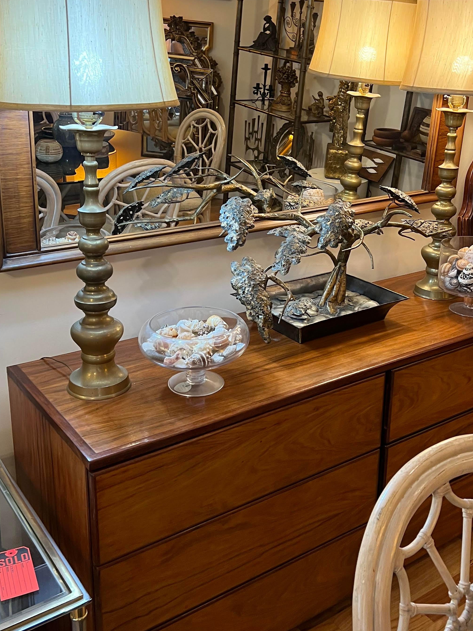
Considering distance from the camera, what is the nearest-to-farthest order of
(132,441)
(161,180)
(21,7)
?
(21,7), (132,441), (161,180)

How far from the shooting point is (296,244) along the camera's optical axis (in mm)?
1565

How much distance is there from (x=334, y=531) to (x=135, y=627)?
530 mm

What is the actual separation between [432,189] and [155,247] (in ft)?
3.30

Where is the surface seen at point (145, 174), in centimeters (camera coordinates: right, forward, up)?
(-20, 155, 31)

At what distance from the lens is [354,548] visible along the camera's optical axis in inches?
70.9

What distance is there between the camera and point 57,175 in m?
1.46

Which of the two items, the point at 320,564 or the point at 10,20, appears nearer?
the point at 10,20

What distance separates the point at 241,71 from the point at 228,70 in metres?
0.03

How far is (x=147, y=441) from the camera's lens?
4.31 feet

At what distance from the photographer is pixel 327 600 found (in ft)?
5.93

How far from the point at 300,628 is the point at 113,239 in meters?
1.09

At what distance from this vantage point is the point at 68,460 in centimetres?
135

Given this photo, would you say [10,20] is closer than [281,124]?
Yes

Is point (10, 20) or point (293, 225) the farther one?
point (293, 225)

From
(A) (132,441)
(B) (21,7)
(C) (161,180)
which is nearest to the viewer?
(B) (21,7)

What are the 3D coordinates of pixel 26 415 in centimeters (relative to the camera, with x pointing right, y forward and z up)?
(-44, 151, -21)

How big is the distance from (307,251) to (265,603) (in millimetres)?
861

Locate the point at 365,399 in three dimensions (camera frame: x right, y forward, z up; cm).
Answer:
(30, 164, -19)

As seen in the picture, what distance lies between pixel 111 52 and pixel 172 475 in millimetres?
777

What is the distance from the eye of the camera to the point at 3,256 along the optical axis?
1473 mm

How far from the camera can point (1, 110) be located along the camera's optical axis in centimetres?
134

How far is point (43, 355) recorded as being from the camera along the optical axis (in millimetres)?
1645
